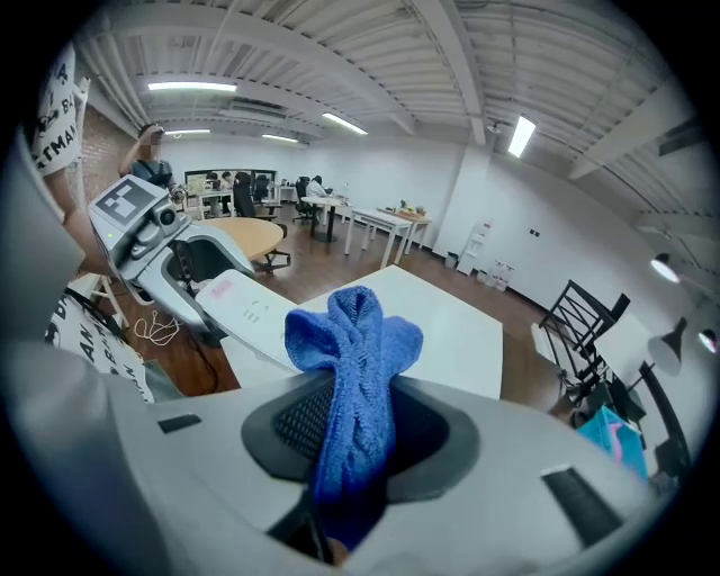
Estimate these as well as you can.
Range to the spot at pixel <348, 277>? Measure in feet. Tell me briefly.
Maybe 8 ft.
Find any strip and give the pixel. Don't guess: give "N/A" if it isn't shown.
<242, 303>
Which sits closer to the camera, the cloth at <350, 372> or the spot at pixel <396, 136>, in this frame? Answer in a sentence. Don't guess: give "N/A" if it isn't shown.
The cloth at <350, 372> is closest.
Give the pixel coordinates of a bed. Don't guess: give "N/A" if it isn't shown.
N/A
